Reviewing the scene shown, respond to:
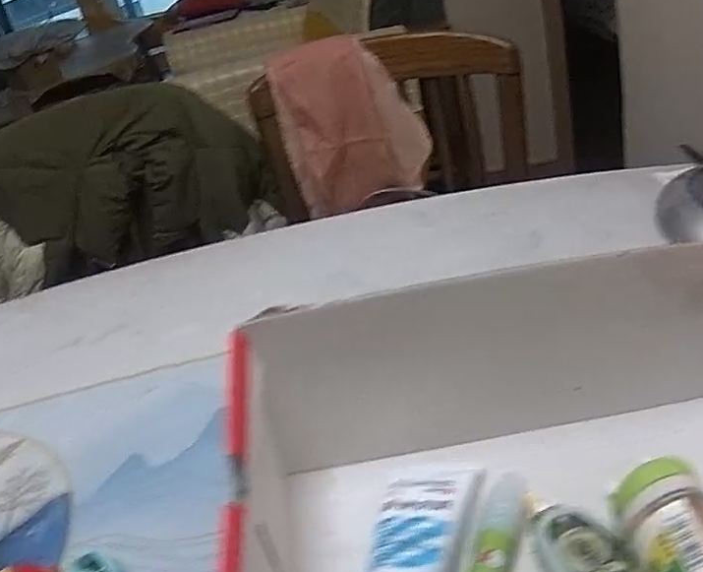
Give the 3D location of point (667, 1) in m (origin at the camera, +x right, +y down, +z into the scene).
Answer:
(0.479, -0.441, 0.972)

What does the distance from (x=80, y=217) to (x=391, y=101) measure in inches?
24.42

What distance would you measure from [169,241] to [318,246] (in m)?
0.775

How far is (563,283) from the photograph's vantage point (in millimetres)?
384

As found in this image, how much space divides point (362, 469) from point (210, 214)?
0.968 metres

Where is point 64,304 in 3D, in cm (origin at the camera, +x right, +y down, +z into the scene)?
(-27.5, 1.2, 67.3)

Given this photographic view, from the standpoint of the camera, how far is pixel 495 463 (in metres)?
0.414

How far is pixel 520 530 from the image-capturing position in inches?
14.09

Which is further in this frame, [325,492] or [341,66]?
[341,66]

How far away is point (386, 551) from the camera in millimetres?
336

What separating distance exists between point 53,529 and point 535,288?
0.328 m

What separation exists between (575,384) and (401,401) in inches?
4.12

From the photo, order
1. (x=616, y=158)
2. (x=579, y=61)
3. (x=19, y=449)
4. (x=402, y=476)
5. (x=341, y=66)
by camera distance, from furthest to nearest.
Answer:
(x=579, y=61), (x=616, y=158), (x=341, y=66), (x=19, y=449), (x=402, y=476)

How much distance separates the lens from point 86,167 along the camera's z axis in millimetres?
1312

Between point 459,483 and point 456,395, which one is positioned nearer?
point 459,483

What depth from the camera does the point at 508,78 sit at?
1.182 metres

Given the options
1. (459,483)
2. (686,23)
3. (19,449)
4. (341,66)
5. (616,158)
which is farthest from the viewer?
(616,158)

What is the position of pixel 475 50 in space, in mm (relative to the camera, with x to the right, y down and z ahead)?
(214, -396, 1176)

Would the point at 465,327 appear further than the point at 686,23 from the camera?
No

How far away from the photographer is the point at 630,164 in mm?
1243

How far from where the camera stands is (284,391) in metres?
0.398

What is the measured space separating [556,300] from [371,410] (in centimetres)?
12.1

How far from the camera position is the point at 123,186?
4.361 feet
